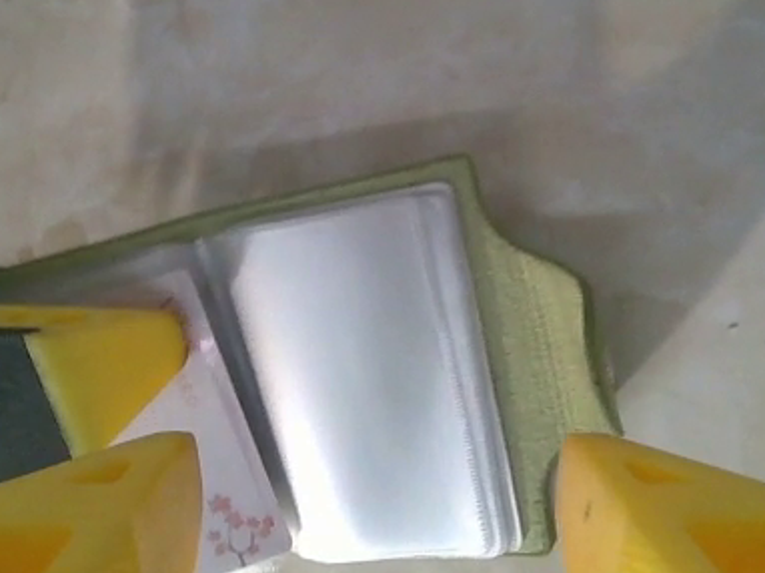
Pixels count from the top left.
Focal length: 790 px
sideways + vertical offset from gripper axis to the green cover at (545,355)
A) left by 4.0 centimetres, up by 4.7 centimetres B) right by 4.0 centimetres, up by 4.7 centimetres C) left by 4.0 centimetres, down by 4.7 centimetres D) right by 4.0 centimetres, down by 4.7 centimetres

D

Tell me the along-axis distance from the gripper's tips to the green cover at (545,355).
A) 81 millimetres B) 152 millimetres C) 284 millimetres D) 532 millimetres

A

